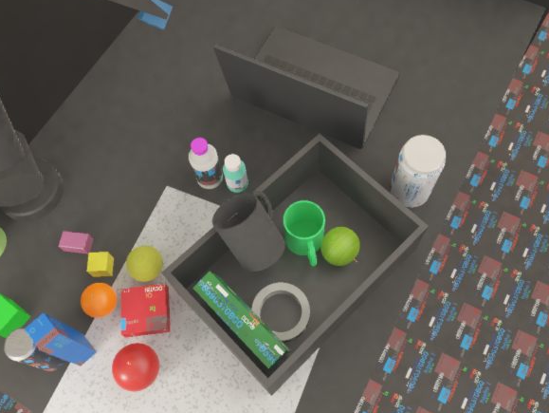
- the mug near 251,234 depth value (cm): 91.7
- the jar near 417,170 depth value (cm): 97.1
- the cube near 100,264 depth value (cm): 105.1
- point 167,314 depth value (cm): 102.2
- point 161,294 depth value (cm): 102.9
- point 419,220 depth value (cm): 96.7
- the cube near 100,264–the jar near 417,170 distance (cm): 60.1
